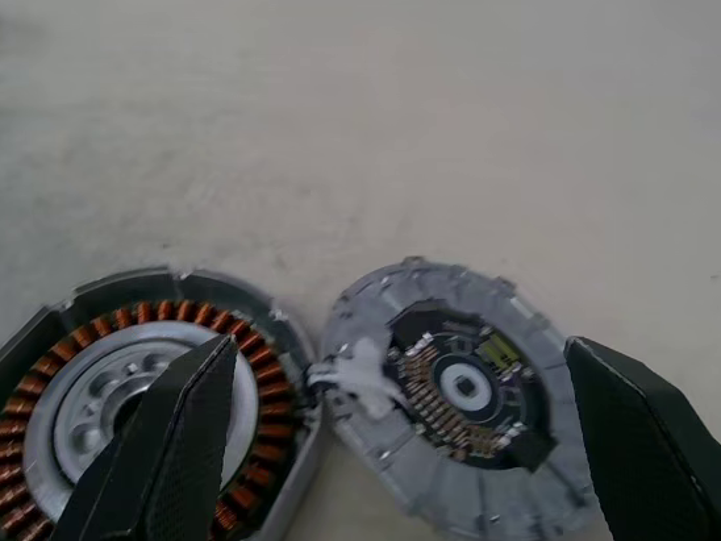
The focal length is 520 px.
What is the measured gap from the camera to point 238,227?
0.187 m

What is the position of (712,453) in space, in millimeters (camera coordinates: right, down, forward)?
(46, 24, 69)

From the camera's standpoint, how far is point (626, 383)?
82mm

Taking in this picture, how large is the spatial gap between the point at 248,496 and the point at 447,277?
3.04 inches

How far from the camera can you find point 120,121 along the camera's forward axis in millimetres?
219

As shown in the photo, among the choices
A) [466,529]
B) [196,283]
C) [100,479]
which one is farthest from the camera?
[196,283]

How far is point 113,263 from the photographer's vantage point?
0.560 feet

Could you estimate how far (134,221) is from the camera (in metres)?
0.185

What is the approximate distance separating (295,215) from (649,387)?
0.138 metres

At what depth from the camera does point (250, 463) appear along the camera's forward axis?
119 millimetres

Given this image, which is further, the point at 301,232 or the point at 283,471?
the point at 301,232

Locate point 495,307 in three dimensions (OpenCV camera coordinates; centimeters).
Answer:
(3.7, 1.0, 14.3)

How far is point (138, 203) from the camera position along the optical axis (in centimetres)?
19.1

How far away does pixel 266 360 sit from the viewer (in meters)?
0.136

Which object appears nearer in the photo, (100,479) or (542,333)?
(100,479)

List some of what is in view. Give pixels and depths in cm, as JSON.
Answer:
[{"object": "lid", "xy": [458, 398], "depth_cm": 12.5}, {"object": "motor housing", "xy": [12, 346], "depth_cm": 13.4}, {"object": "spoked rotor", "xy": [87, 408], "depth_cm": 12.3}]

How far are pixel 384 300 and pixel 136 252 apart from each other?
0.091 m

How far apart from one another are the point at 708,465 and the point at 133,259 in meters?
0.163
